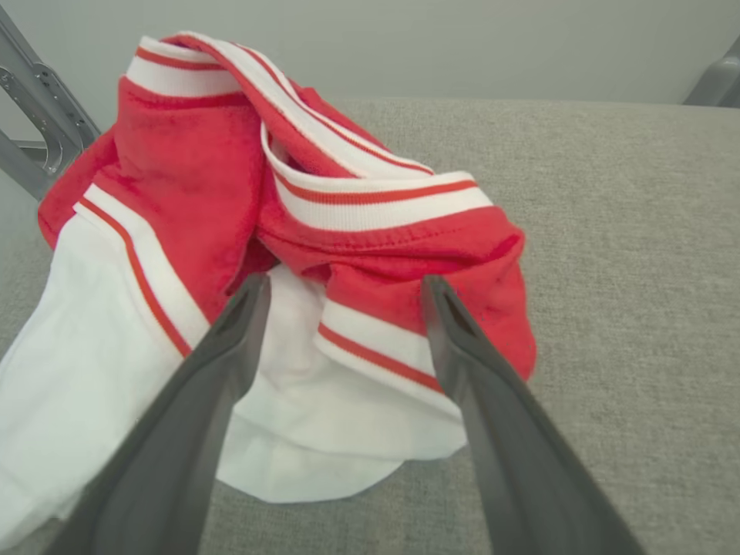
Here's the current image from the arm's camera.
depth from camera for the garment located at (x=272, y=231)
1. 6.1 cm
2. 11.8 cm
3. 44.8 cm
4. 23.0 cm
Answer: 2
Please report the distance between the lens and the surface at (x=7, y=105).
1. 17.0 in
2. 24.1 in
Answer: 1
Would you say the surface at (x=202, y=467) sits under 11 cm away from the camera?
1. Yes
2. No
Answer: 1
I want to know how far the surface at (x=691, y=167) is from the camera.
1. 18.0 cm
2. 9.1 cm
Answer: 1
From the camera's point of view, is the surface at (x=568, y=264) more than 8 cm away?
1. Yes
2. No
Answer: 1
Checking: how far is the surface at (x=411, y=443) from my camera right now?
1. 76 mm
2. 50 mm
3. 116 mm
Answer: 3
